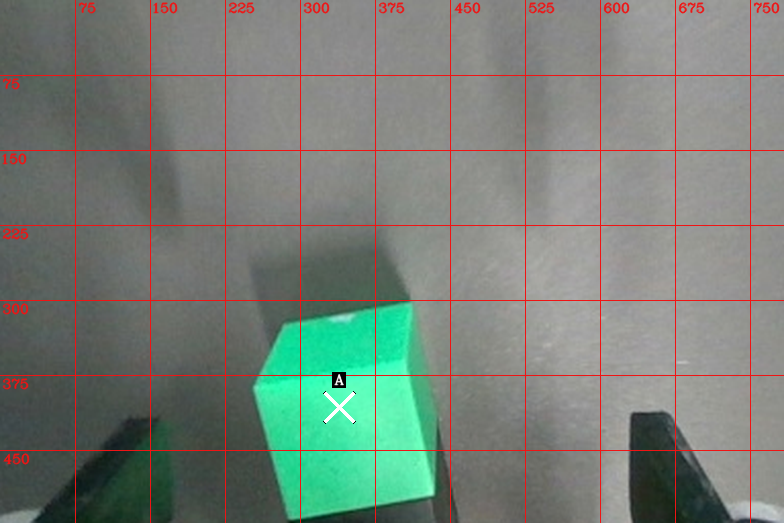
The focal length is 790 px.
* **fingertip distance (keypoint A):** 2 cm
